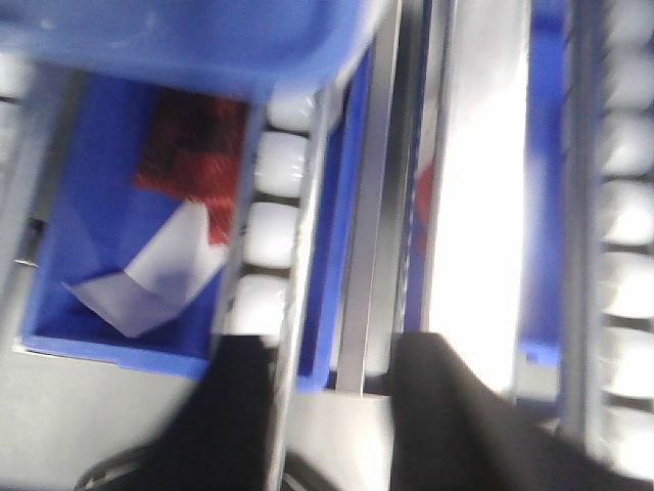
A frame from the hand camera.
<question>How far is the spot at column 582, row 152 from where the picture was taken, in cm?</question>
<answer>I'd say 24.9cm.</answer>
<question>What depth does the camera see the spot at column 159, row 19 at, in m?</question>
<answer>Close to 0.201m.</answer>
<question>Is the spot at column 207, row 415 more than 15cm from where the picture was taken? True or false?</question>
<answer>false</answer>
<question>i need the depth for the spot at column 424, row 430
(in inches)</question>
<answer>Roughly 3.4in from the viewpoint.</answer>
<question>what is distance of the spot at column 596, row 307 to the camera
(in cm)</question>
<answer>Maybe 23.2cm.</answer>
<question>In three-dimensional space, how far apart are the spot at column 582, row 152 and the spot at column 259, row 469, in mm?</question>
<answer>They're about 232mm apart.</answer>
